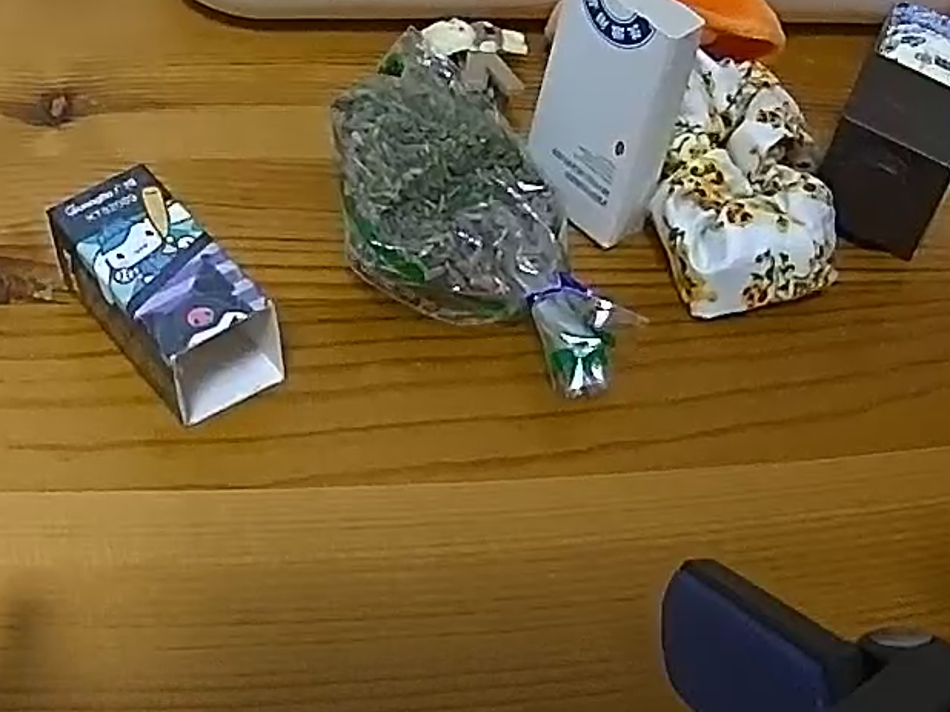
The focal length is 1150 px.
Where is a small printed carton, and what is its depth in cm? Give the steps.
Location: (165, 289)
Edge pixels: (86, 189), (254, 397)
Apparent size = sqrt((254 - 86)**2 + (397 - 189)**2) = 267 px
Real size ~ 5.5 cm
Distance from the camera = focal length * real size / apparent size = 1150 * 5.5 / 267 = 23.7 cm
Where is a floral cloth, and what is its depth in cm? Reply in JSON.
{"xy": [740, 209], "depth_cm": 24.5}
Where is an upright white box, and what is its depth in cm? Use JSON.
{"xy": [611, 119], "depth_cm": 24.4}
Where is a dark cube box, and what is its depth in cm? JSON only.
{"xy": [893, 156], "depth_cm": 25.1}
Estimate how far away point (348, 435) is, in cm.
22.3
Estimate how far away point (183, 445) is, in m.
0.219
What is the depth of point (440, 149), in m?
0.242
